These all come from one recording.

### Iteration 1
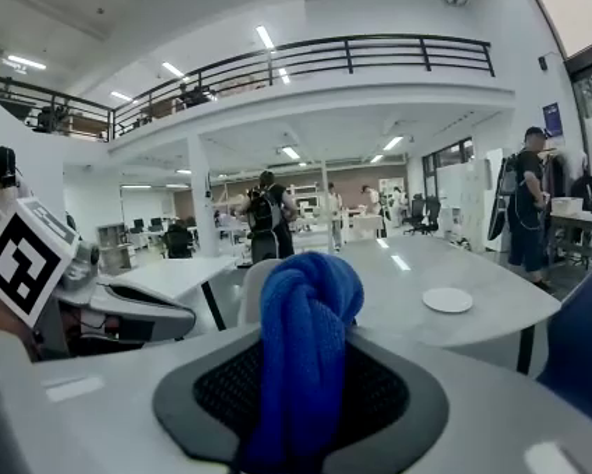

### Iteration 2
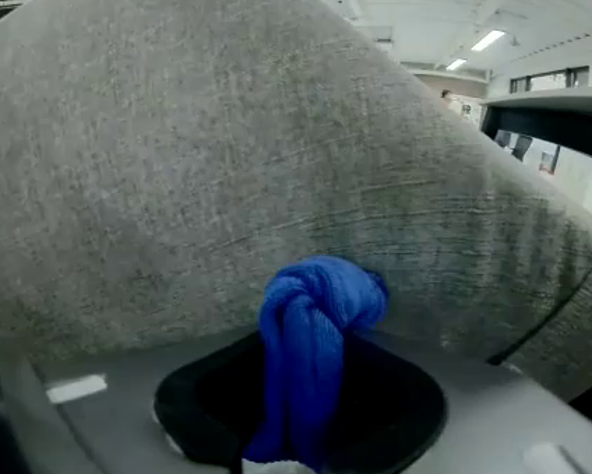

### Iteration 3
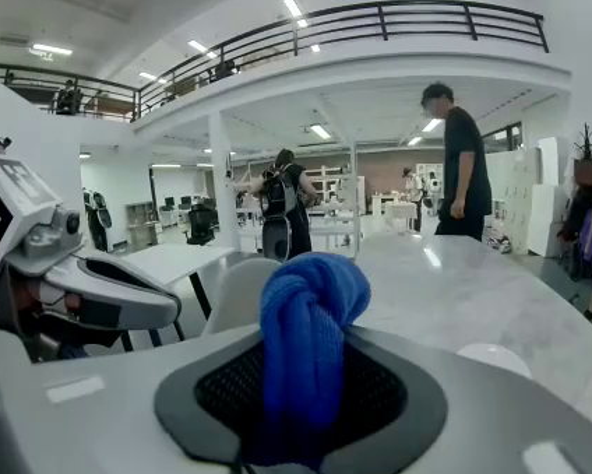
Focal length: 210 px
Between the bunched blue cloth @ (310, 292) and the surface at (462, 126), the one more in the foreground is the bunched blue cloth @ (310, 292).
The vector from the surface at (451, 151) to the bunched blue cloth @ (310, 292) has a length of 1571 mm.
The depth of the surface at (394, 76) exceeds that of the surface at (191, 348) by 1889 mm.
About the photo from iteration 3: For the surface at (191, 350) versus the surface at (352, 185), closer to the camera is the surface at (191, 350).
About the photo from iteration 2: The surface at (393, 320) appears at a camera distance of 100 mm.
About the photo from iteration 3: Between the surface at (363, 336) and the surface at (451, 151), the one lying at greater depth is the surface at (451, 151).
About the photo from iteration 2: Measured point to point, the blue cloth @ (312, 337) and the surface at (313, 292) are 18 mm apart.
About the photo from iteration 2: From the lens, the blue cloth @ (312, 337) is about 78 mm away.
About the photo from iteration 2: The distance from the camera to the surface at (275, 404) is 81 mm.
